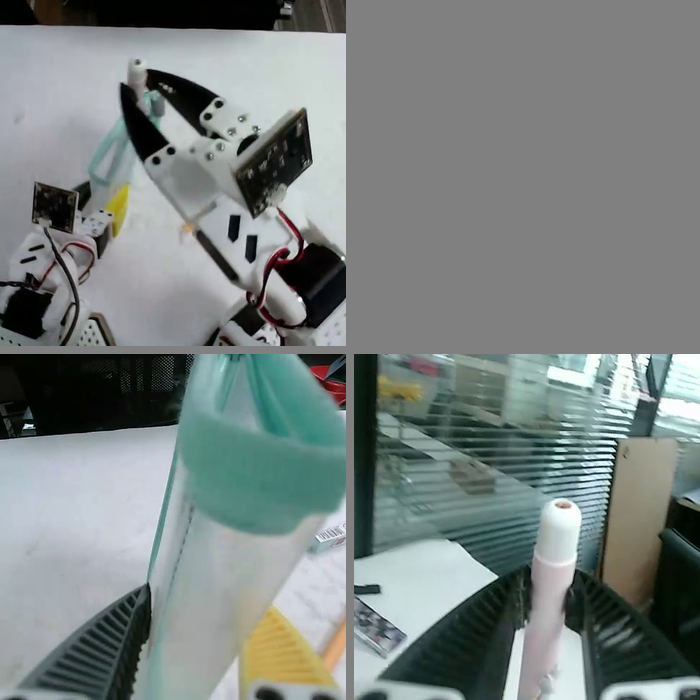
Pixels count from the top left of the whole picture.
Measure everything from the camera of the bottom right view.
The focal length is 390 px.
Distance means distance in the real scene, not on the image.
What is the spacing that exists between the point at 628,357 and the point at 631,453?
10.07 inches

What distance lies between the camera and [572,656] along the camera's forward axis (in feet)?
1.921

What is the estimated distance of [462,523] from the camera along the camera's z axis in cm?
90.2

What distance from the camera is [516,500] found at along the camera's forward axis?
3.220ft

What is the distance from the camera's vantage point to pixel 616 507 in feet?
3.654

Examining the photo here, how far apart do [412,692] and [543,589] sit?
63 mm

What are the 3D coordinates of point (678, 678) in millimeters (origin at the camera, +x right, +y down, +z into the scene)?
(31, 31, 79)

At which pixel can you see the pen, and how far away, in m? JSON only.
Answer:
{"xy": [550, 593], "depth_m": 0.131}

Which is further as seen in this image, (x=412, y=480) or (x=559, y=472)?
(x=559, y=472)

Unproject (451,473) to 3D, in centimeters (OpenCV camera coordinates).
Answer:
(-15.7, -11.3, 83.3)

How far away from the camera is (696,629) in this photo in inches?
24.10

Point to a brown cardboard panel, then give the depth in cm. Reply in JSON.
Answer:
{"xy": [641, 515], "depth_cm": 123.9}

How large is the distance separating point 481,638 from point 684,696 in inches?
1.88

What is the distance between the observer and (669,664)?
8.4 cm

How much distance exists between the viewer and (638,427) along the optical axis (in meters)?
1.168

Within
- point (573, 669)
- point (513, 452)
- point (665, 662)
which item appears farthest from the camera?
point (513, 452)

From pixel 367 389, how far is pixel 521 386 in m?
0.329

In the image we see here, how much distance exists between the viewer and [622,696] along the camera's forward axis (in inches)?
2.93

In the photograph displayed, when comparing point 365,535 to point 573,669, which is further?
point 365,535
